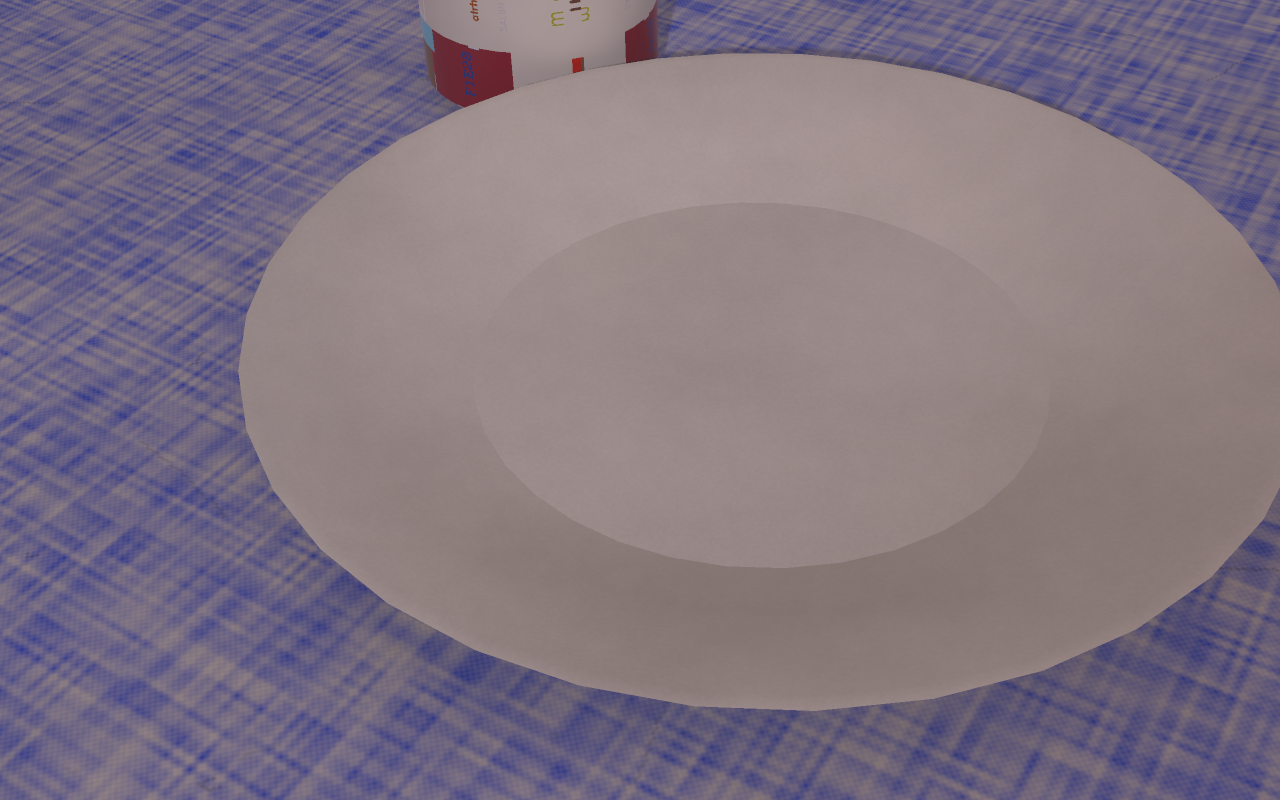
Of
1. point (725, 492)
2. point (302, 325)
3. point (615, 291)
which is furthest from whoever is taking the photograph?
point (615, 291)

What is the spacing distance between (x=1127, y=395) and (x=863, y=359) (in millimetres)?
57

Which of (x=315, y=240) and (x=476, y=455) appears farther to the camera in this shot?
(x=315, y=240)

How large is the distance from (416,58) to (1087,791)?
0.30 m

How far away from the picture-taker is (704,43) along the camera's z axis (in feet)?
1.52

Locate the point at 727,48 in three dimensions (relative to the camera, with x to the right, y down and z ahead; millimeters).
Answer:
(26, -106, 461)

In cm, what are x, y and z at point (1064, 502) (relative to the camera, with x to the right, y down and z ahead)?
(8.3, 2.0, 29.7)

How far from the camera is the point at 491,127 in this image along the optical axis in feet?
1.29

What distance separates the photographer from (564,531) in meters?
0.30

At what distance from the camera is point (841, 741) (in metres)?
0.27

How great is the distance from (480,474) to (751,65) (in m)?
0.16

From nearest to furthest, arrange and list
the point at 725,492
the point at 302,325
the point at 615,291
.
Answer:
the point at 725,492 → the point at 302,325 → the point at 615,291

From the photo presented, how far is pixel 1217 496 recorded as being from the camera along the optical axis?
0.930ft

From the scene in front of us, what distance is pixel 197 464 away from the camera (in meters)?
0.33

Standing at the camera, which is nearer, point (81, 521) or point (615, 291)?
point (81, 521)

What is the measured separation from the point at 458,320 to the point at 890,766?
0.483 feet

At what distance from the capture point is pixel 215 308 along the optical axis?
367 mm

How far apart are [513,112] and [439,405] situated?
0.338 ft

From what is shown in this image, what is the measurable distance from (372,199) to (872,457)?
0.452 feet

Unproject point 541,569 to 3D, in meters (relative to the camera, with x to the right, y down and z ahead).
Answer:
(-0.018, 0.032, 0.284)

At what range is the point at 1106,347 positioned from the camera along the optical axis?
33.4 cm

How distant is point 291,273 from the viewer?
0.34m
